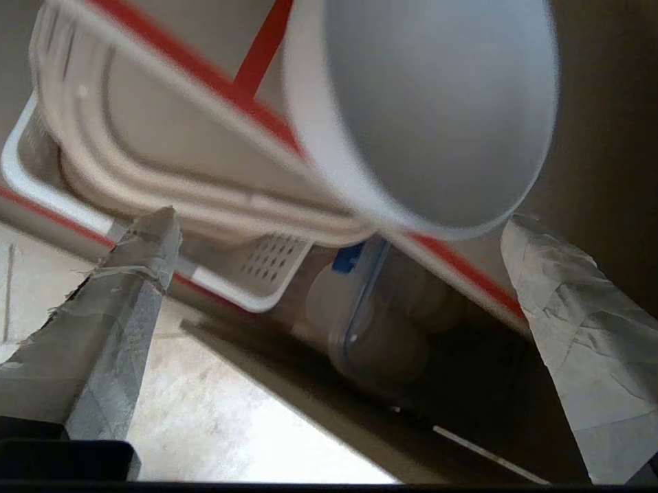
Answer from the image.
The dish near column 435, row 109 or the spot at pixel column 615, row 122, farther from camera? spot at pixel column 615, row 122
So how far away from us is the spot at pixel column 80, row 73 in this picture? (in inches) 8.9
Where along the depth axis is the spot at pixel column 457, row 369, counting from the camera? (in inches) 22.4
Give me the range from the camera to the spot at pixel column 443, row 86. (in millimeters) 188
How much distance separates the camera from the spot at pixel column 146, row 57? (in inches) 6.2
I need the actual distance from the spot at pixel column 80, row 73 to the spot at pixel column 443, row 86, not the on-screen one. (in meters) 0.183
